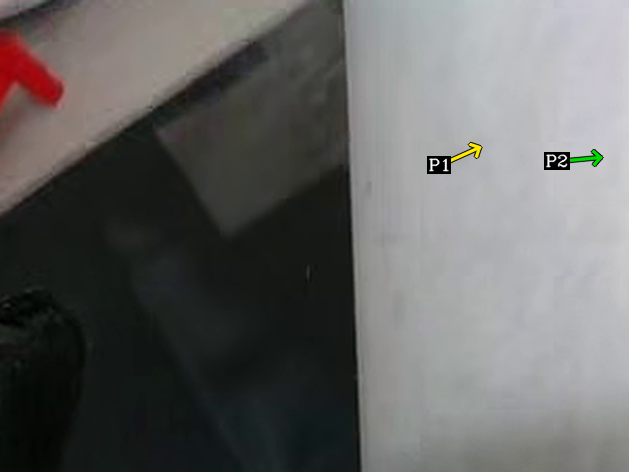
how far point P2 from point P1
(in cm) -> 0.9
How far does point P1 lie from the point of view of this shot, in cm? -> 6.2
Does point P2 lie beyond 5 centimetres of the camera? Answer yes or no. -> Yes
